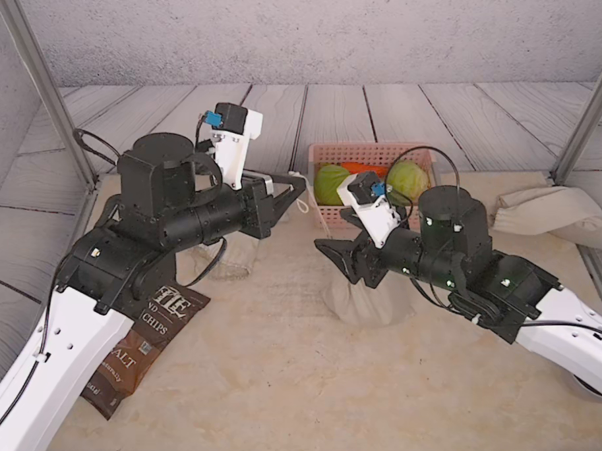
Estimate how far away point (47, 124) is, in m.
1.11
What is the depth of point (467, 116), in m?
1.14
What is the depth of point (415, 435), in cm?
83.7
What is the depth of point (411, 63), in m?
1.04
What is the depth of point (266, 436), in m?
0.84
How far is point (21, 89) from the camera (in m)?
1.00
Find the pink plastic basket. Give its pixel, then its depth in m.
(407, 168), 1.136 m
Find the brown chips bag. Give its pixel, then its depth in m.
(171, 311), 0.955 m
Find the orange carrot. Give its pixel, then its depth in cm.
(353, 167), 123.2 cm
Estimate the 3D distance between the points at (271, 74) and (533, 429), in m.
0.83
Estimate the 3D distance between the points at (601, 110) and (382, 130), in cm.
47.6
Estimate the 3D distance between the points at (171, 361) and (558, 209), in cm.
85.3
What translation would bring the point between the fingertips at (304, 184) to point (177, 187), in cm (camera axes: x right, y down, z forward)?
-12.1, 1.1, -15.1
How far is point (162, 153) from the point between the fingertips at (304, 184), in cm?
20.8
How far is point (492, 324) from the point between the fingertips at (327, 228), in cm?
26.4
